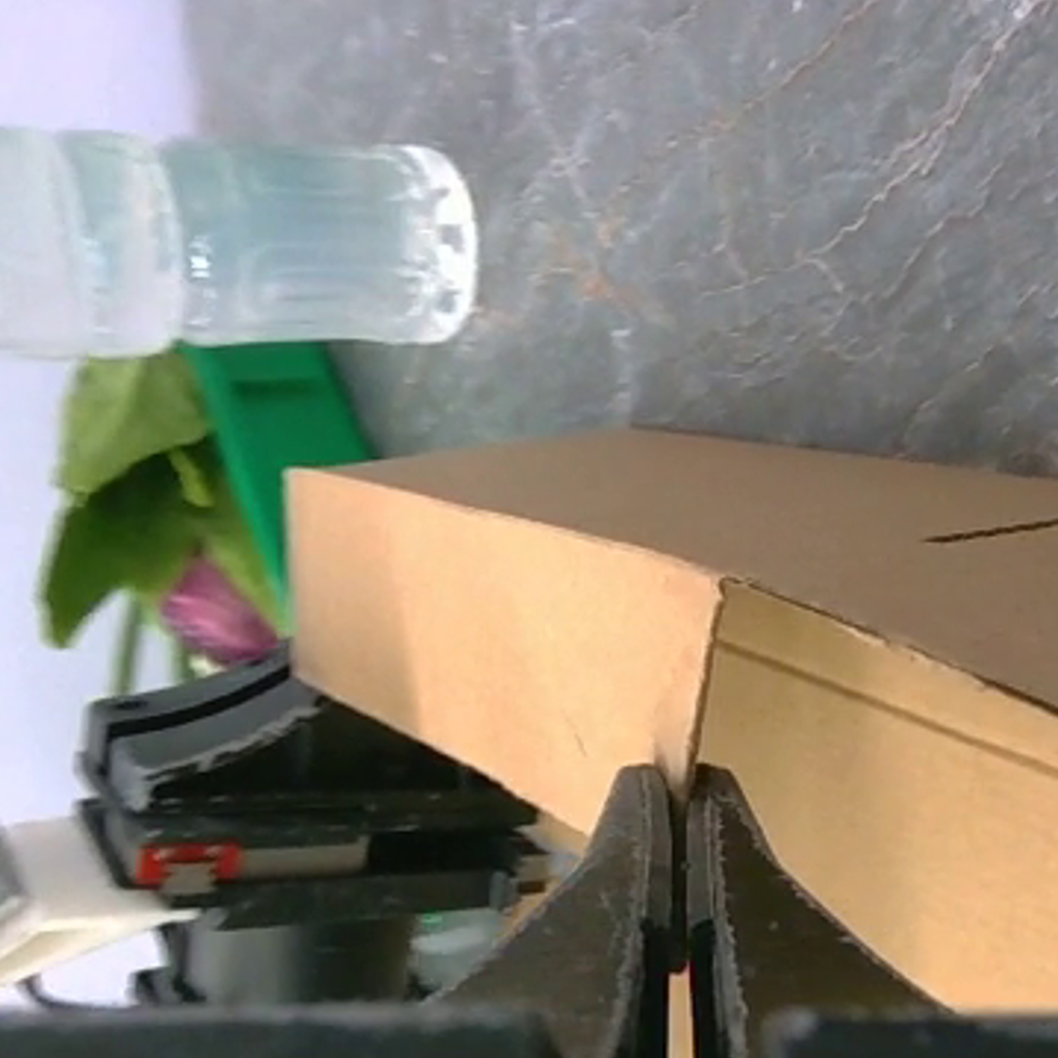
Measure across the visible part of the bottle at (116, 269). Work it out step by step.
Real size ≈ 6.0 cm
Edge pixels: (114, 354), (120, 136)
Size in pixels = sqrt((120 - 114)^2 + (354 - 136)^2) = 218 px
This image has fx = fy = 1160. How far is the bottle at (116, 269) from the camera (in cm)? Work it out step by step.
Distance from the camera = focal length * real size / size in pixels = 1160 * 6.0 / 218 = 31.9 cm
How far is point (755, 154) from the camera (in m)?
0.250
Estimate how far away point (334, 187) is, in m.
0.350
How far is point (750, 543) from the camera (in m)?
0.154
